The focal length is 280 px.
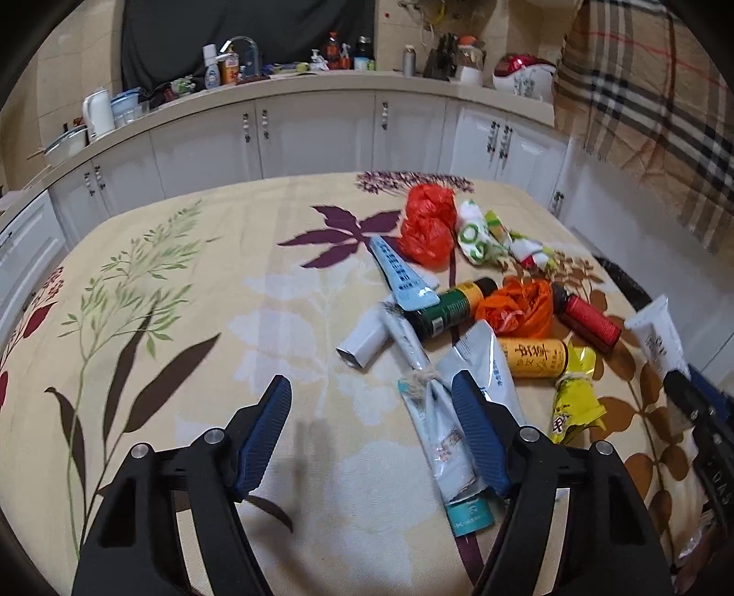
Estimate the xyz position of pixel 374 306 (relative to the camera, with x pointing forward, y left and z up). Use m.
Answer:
(0.190, -0.002, 0.001)

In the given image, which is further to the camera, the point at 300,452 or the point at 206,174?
the point at 206,174

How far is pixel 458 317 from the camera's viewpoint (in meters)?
0.164

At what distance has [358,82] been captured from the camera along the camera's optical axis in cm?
75.5

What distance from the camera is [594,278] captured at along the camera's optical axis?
8.79 inches

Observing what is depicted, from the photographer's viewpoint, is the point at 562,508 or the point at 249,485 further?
the point at 562,508

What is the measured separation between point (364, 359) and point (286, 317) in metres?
0.062

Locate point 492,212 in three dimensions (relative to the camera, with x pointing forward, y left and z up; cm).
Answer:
(25.9, -12.5, 9.8)

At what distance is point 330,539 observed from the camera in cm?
9.1

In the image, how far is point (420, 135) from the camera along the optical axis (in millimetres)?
971

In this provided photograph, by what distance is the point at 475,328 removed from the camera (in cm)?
13.5

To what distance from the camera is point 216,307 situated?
18.2cm

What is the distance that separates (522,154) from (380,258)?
0.780 m

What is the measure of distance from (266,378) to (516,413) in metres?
0.131

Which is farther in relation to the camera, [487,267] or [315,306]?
[487,267]

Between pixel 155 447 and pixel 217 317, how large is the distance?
0.100m

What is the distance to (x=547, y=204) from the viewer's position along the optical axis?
0.631 m
